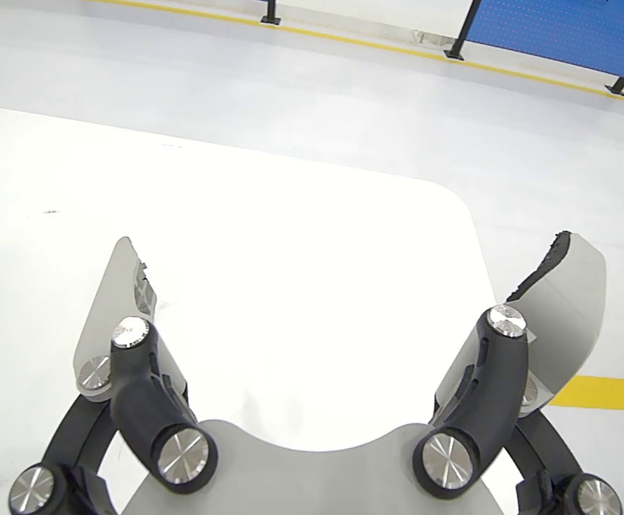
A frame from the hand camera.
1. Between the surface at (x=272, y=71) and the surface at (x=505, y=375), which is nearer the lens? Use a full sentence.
Of the surface at (x=505, y=375) and the surface at (x=272, y=71), the shallower in depth is the surface at (x=505, y=375).
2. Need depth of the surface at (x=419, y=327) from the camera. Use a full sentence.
Looking through the camera, the surface at (x=419, y=327) is about 31 cm away.
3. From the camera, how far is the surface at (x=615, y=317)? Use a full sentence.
The surface at (x=615, y=317) has a depth from the camera of 121 cm.
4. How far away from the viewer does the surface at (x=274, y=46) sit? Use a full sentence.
The depth of the surface at (x=274, y=46) is 205 cm.
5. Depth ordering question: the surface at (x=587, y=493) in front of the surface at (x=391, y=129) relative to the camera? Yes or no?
Yes.
